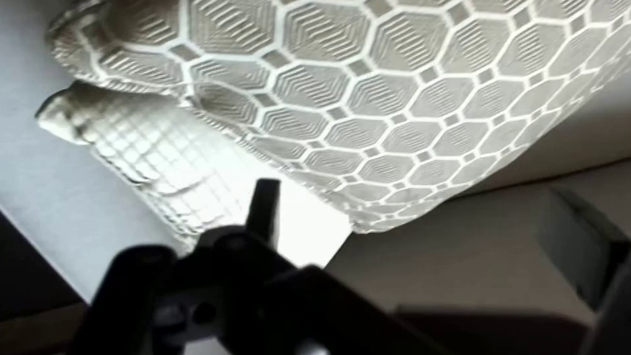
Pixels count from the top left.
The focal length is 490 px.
At what distance from the camera does the pillow at <385, 56> appear?
A) 0.14 m
B) 0.07 m
C) 0.03 m
D) 0.30 m
=> D
Which of the point at <529, 119> or the point at <2, 305> is the shorter distance from the camera?
A) the point at <2, 305>
B) the point at <529, 119>
=> B
Can you see whether the point at <391, 24> or the point at <345, 267> is farther from the camera?
A) the point at <391, 24>
B) the point at <345, 267>
=> B
